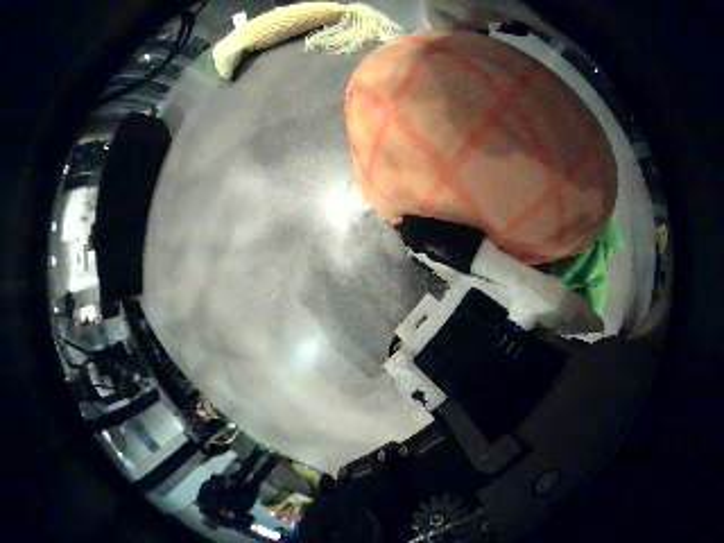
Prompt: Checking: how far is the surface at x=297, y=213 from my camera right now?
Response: Roughly 105 mm.

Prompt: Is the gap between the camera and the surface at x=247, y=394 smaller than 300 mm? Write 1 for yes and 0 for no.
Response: 1

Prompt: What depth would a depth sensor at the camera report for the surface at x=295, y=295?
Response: 113 mm or so.

